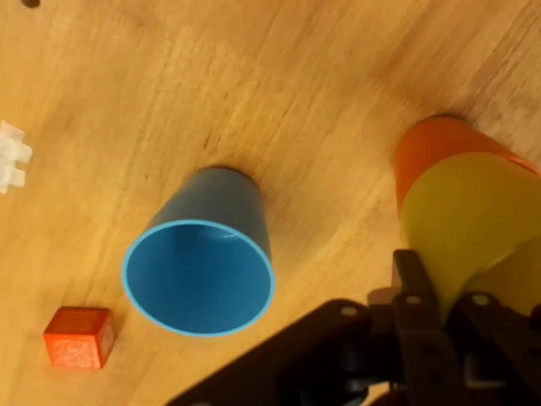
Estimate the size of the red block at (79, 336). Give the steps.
Physical span ≈ 4.6 cm
Endpoints: (78, 369), (80, 306)
Span in pixels = √((80 − 78)² + (369 − 306)²) = 63 px
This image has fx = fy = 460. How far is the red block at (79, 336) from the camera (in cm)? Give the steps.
Depth = focal length × physical span ÷ span in pixels = 460 × 4.6 ÷ 63 = 33.6 cm
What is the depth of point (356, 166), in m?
0.30
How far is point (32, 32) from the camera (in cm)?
24.4
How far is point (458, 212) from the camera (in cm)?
15.8
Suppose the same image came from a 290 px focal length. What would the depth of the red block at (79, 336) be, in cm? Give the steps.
Depth = focal length × physical span ÷ span in pixels = 290 × 4.6 ÷ 63 = 21.2 cm
